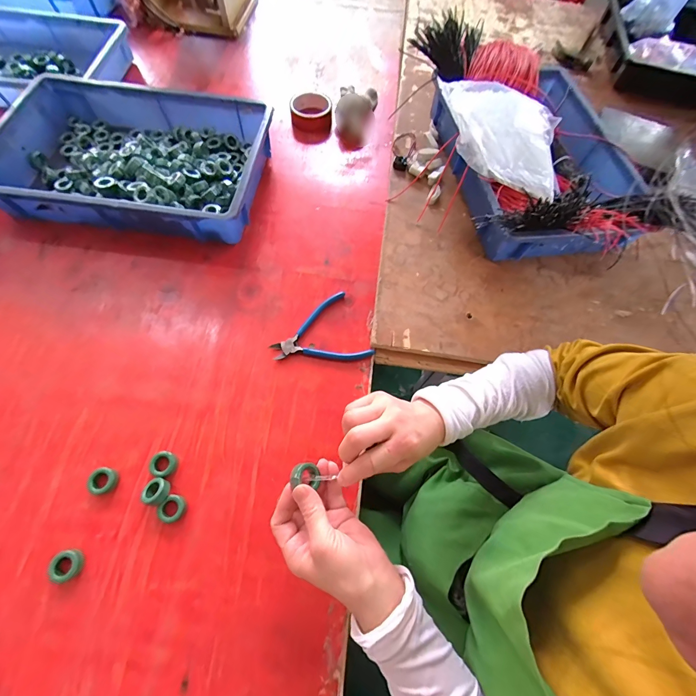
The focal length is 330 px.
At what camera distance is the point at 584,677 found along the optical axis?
0.226m

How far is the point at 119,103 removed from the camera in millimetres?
613

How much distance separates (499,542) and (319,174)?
66.7 centimetres

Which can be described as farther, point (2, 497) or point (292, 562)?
point (2, 497)

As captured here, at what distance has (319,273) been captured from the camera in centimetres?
54.7

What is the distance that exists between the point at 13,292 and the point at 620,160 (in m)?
1.052

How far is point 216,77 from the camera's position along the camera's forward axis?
74.7 cm

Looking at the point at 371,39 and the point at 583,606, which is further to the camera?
the point at 371,39

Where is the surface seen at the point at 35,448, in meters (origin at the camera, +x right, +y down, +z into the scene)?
(-0.406, 0.130, 0.422)

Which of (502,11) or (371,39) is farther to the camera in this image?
(502,11)

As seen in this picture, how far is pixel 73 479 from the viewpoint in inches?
16.15

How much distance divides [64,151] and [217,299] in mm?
451

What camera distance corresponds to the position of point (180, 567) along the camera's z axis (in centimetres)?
37.5

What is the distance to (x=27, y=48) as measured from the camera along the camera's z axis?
2.439 feet

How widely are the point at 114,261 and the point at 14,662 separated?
1.683ft

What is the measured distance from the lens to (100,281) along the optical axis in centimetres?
51.7

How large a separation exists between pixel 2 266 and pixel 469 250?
2.548ft

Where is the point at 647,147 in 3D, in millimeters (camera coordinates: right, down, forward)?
(674, -451, 733)

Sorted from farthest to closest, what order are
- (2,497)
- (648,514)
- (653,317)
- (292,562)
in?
1. (653,317)
2. (2,497)
3. (292,562)
4. (648,514)

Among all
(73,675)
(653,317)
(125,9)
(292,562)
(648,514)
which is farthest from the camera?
(125,9)

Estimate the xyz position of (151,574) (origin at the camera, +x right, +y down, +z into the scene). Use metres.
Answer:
(-0.224, 0.259, 0.371)

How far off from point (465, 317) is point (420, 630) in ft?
1.309

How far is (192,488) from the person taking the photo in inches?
16.08
